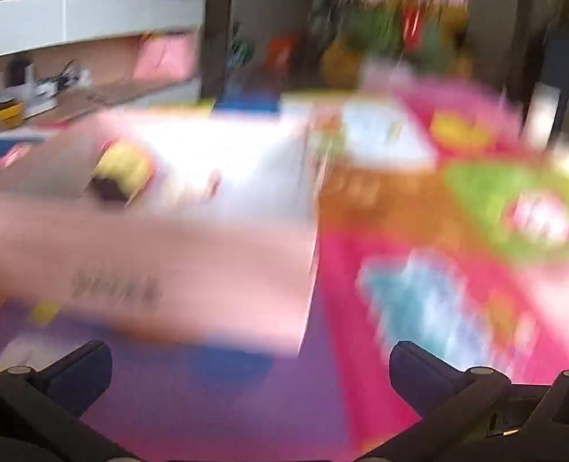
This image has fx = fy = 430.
<question>What's the depth of the surface at [47, 25] in this frame?</question>
<answer>1245 millimeters</answer>
<question>The surface at [553, 47] and the surface at [461, 104]: which is further from the camera?</question>
<answer>The surface at [553, 47]</answer>
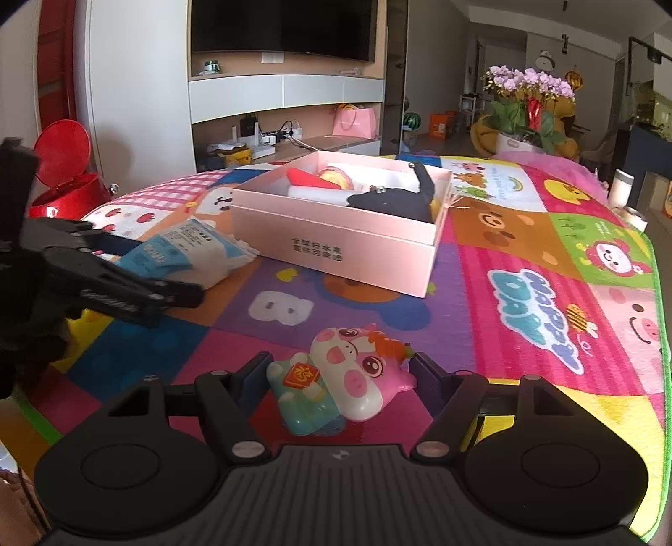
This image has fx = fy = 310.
<question>What's the depth of the surface at [459, 231] in this frame?</question>
<answer>375 millimeters</answer>
<question>The surface at [132, 290] and the surface at [544, 61]: which is further from the camera?</question>
<answer>The surface at [544, 61]</answer>
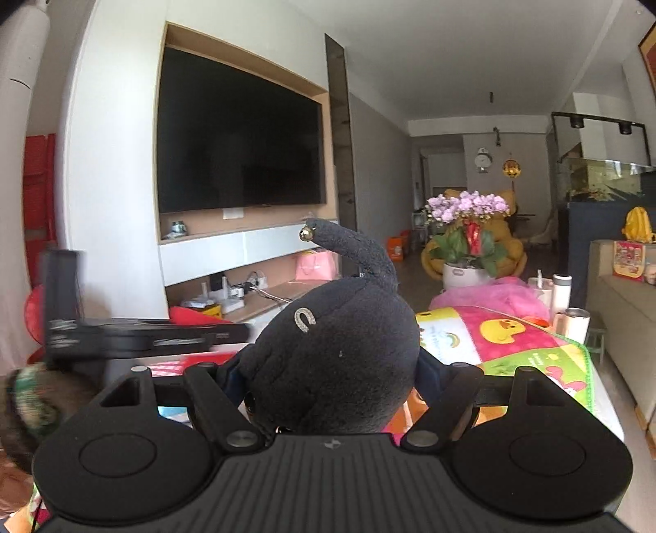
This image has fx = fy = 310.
<question>What's the depth of the surface at [310, 155] in this frame?</question>
<answer>2355 millimeters</answer>
<question>The surface at [87, 145] and the surface at [311, 183]: which is further from the camera?</question>
<answer>The surface at [311, 183]</answer>
